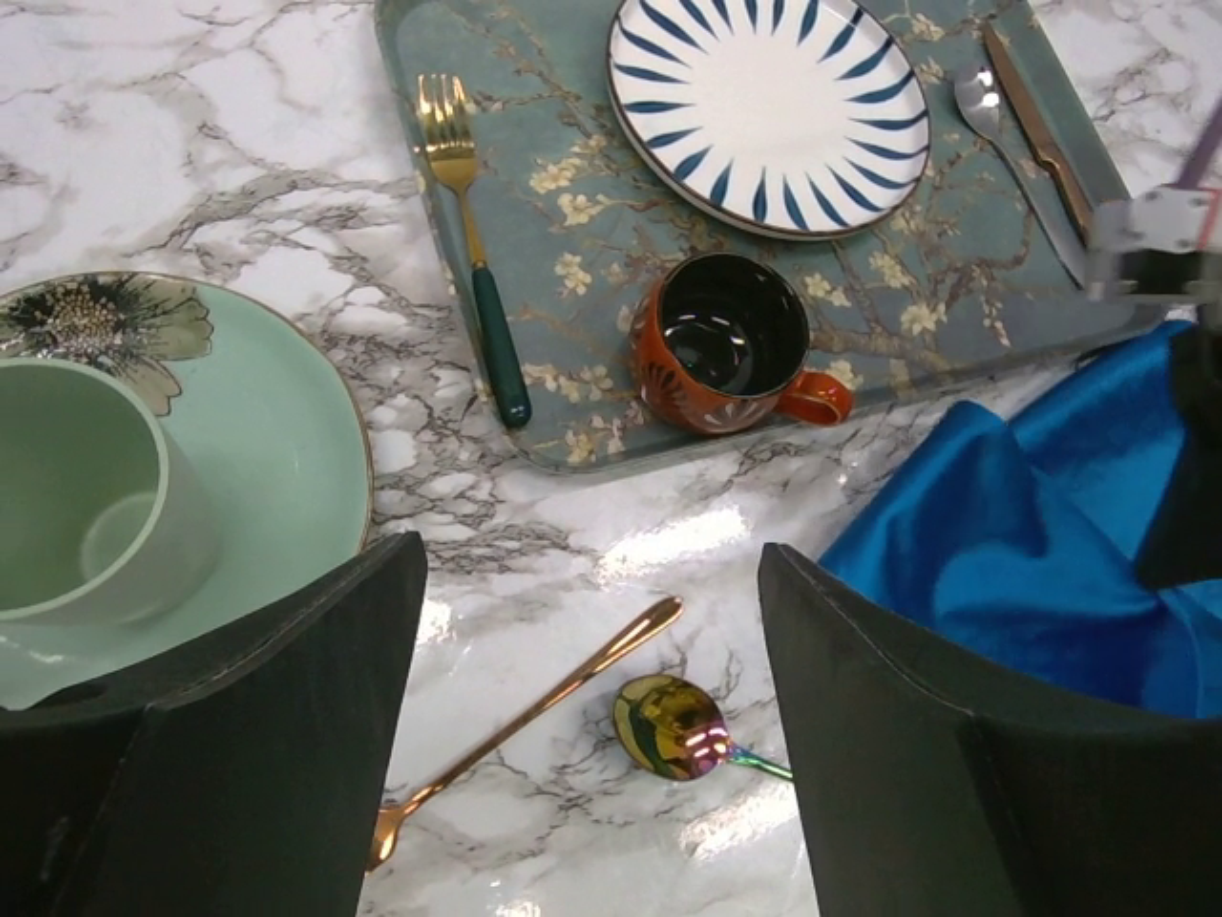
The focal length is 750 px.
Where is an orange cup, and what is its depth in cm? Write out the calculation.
Location: (718, 339)
Edge pixels: (633, 351), (808, 336)
Apparent size = √((808 − 633)² + (351 − 336)²) = 176 px
Real size ≈ 8.2 cm
Distance = focal length × real size ÷ apparent size = 750 × 8.2 ÷ 176 = 34.9 cm
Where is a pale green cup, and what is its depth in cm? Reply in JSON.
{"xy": [107, 524], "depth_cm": 30.4}
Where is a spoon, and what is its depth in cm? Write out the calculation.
Location: (669, 725)
Edge pixels: (667, 776), (722, 717)
Apparent size = √((722 − 667)² + (776 − 717)²) = 81 px
Real size ≈ 3.5 cm
Distance = focal length × real size ÷ apparent size = 750 × 3.5 ÷ 81 = 32.4 cm
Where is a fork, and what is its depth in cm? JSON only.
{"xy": [443, 119], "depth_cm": 39.4}
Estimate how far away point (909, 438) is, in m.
0.42
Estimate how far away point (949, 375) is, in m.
0.43
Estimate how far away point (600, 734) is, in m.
0.34
